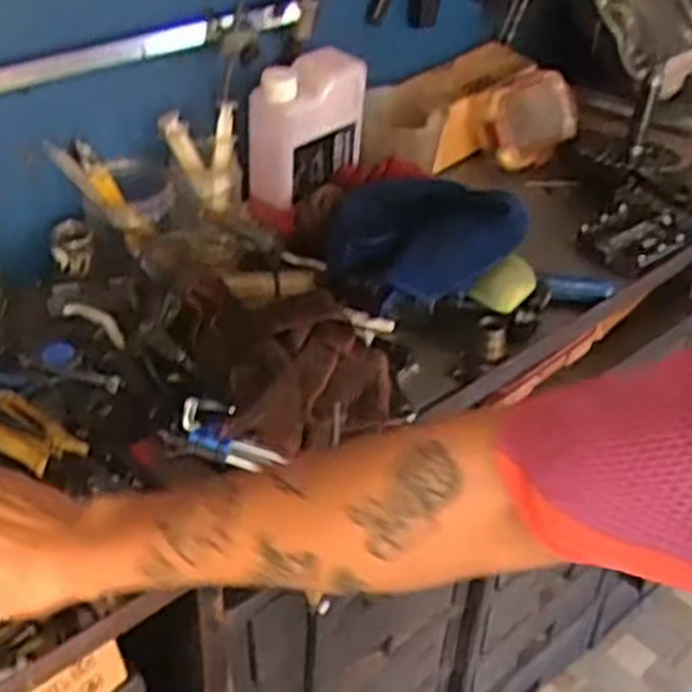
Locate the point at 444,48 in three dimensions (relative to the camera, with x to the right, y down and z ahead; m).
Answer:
(0.128, -0.386, 1.159)

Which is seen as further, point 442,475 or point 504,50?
point 504,50

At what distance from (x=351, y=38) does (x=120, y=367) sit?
0.510m

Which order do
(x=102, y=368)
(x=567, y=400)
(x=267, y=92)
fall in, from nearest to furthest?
(x=567, y=400)
(x=102, y=368)
(x=267, y=92)

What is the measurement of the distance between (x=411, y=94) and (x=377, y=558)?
2.567 ft

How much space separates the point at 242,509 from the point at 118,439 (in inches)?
12.57

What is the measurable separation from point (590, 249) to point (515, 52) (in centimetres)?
34.9

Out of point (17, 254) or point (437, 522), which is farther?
point (17, 254)

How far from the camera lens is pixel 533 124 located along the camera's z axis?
1.129 meters

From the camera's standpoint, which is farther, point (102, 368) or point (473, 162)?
point (473, 162)

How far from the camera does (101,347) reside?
83.7 centimetres

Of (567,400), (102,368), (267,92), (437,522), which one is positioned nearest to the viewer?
(567,400)

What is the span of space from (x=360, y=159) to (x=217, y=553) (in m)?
0.658

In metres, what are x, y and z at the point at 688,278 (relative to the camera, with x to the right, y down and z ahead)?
(0.434, -0.085, 1.127)

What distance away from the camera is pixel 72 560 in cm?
49.2

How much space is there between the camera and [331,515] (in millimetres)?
426

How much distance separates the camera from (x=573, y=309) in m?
0.915

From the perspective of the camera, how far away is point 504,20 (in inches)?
46.72

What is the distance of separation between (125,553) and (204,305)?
345 millimetres

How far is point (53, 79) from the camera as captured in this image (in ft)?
2.598

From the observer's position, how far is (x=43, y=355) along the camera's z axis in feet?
2.686

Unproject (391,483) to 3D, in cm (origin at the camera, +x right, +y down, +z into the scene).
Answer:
(2.1, 6.5, 41.3)

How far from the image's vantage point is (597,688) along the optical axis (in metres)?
1.555
